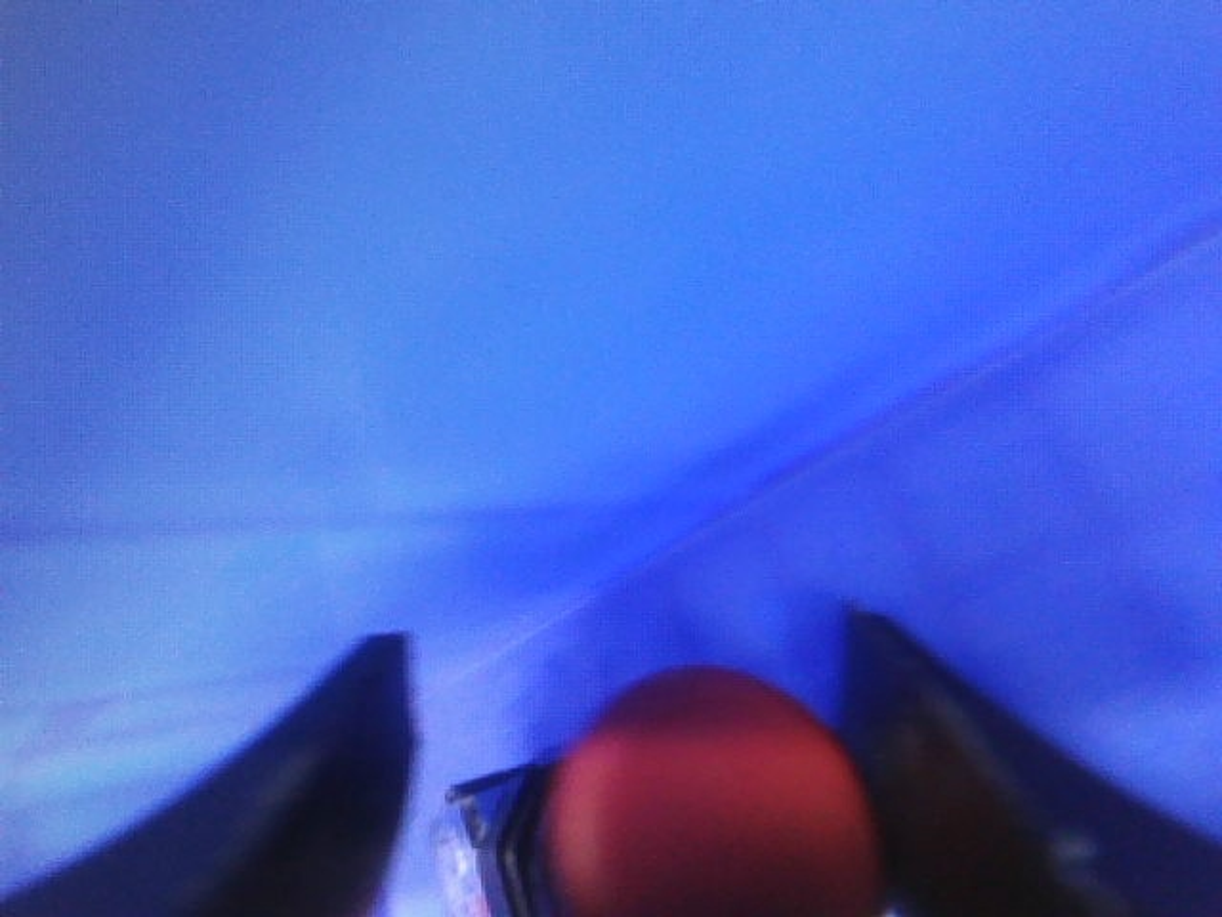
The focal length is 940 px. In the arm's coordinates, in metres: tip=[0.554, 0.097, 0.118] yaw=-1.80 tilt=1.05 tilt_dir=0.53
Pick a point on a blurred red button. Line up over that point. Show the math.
Blurred red button: pixel (707, 791)
Going straight down, the gripper lands at: (632, 695)
Gap right in the picture: about 0.014 m
Gap up in the picture: about -0.011 m
Picture right, in the arm's axes = (cos(yaw), sin(yaw)) = (cos(-1.80), sin(-1.80)) = (-0.227, -0.974)
Picture up, in the arm's axes = (-sin(yaw), cos(yaw)) = (0.974, -0.227)
Move = gap right * picture right + gap up * picture up = 0.014 * (-0.227, -0.974) + (-0.011) * (0.974, -0.227) = (-0.014, -0.011) m
Target = tip + move = (0.554, 0.097) + (-0.014, -0.011) = (0.540, 0.086) m
Distance to move = sqrt((-0.014)^2 + (-0.011)^2) = 0.018 m
Lined up before the move (within 0.02 m)? 0.018 < 0.02, so yes
